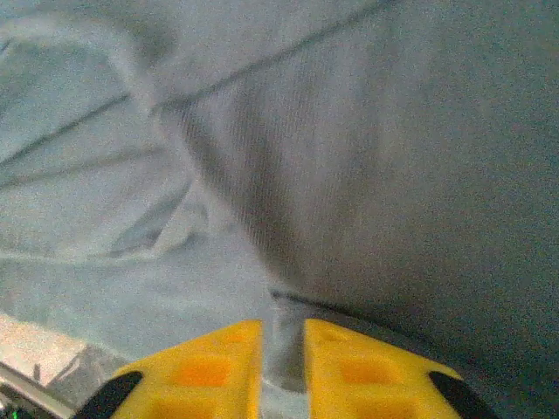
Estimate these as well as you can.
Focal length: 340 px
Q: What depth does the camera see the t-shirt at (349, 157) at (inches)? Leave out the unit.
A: 3.7
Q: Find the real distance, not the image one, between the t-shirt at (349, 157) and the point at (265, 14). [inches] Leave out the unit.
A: 1.8
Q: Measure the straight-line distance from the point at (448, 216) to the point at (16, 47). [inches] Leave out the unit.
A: 7.7
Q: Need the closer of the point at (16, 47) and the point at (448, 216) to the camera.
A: point at (448, 216)
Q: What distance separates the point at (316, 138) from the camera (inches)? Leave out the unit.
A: 3.9
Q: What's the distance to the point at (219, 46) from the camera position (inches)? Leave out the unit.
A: 4.1
